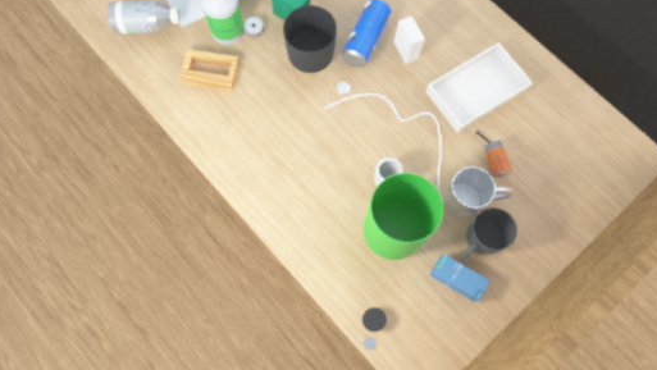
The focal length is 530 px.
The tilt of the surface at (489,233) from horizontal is 0 degrees.
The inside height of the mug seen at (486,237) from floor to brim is 62 mm.
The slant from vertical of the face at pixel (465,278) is 90 degrees.
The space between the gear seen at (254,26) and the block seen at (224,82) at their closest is 58 mm.
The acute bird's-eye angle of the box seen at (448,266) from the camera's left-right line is 31 degrees.
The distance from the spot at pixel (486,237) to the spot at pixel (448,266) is 99 mm.
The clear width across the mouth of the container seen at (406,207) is 109 mm.
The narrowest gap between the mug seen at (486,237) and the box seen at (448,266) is 8 mm.
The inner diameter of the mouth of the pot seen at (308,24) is 99 mm.
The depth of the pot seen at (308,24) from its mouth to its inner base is 74 mm.
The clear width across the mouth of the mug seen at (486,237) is 72 mm.
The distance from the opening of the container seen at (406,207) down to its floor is 152 mm.
